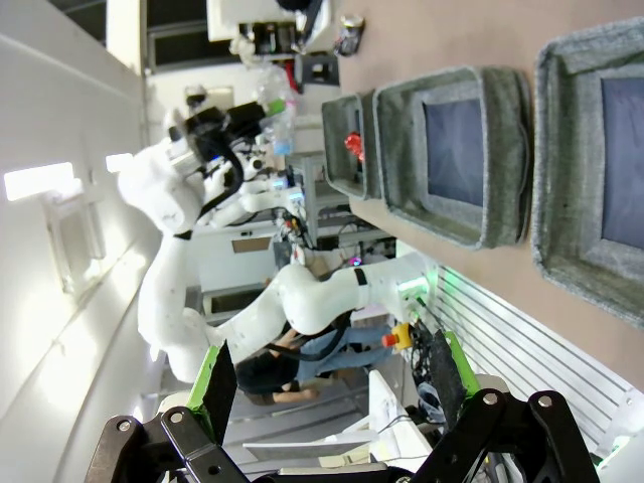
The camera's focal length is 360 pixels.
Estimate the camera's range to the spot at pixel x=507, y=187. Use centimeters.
38 cm
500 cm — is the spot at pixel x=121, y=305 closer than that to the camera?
yep
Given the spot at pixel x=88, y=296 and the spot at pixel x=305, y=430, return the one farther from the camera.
the spot at pixel x=305, y=430
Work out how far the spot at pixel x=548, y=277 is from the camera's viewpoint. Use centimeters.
29 cm
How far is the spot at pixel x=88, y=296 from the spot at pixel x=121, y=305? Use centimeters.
79 cm
